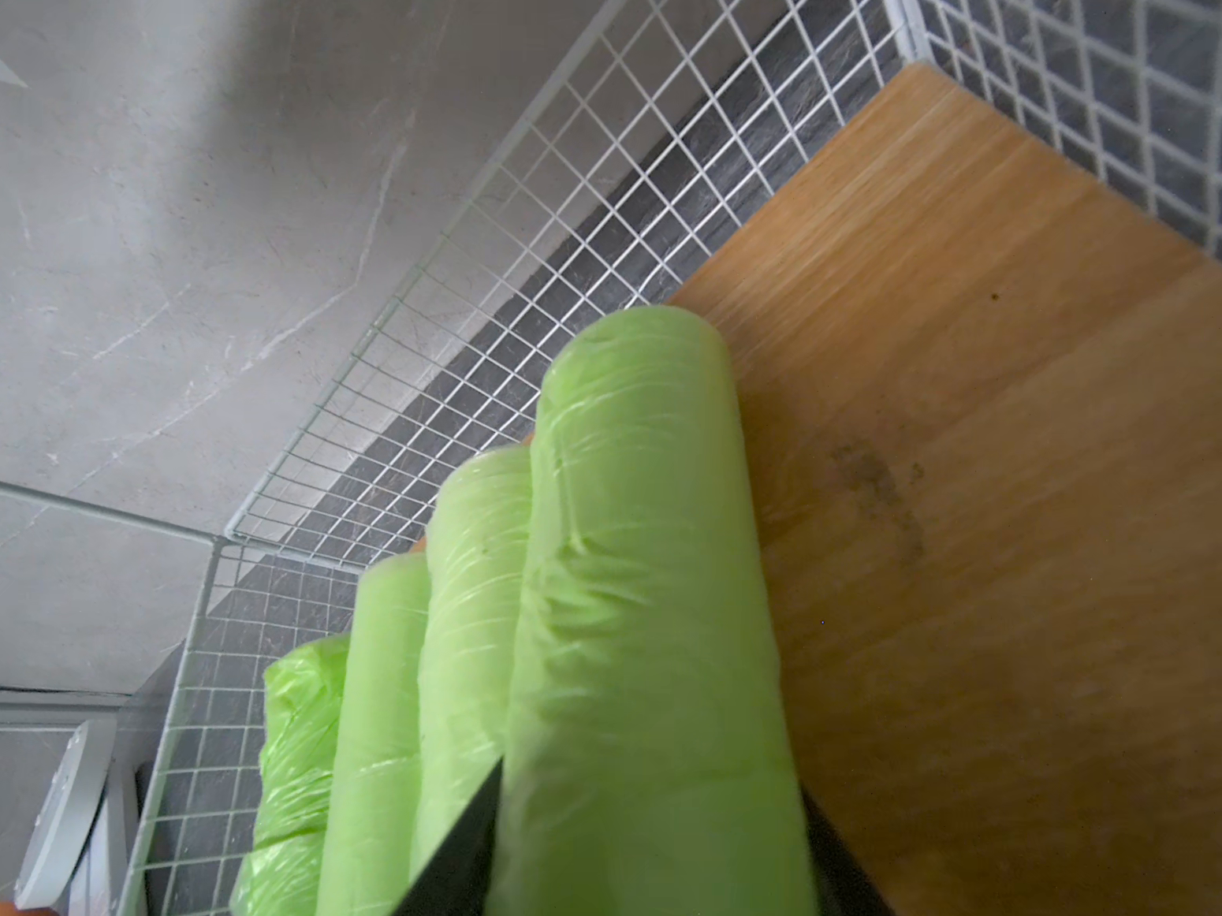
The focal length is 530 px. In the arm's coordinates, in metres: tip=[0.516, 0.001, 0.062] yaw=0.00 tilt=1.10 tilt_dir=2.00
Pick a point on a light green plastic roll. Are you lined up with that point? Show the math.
Light green plastic roll: pixel (650, 825)
Spot straight below the gripper: (745, 775)
Error right in the picture ~ 0.019 m (measured parallel to the ground, though from here the point appears left of the landing spot)
Error up in the picture ~ -0.005 m
Picture right, in the arm's axes = (cos(yaw), sin(yaw)) = (cos(0.00), sin(0.00)) = (1.000, 0.000)
Picture up, in the arm's axes = (-sin(yaw), cos(yaw)) = (0.000, 1.000)
Move = error right * picture right + error up * picture up = 0.019 * (1.000, 0.000) + (-0.005) * (0.000, 1.000) = (0.019, -0.005) m
New position = tip + move = (0.516, 0.001) + (0.019, -0.005) = (0.535, -0.004) m
Distance to move = sqrt(0.019**2 + (-0.005)**2) = 0.01965 m
Lined up (within 0.02 m)? 0.01965 < 0.02, so yes
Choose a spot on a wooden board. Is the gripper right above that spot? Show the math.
Wooden board: pixel (1092, 490)
Spot straight below the gripper: (745, 775)
Error right in the picture ~ 0.076 m
Error up in the picture ~ 0.041 m
Picture right, in the arm's axes = (cos(yaw), sin(yaw)) = (cos(0.00), sin(0.00)) = (1.000, 0.000)
Picture up, in the arm's axes = (-sin(yaw), cos(yaw)) = (0.000, 1.000)
Move = error right * picture right + error up * picture up = 0.076 * (1.000, 0.000) + 0.041 * (0.000, 1.000) = (0.076, 0.041) m
New position = tip + move = (0.516, 0.001) + (0.076, 0.041) = (0.592, 0.042) m
Distance to move = sqrt(0.076**2 + 0.041**2) = 0.086 m
Lined up (within 0.02 m)? 0.086 >= 0.02, so no
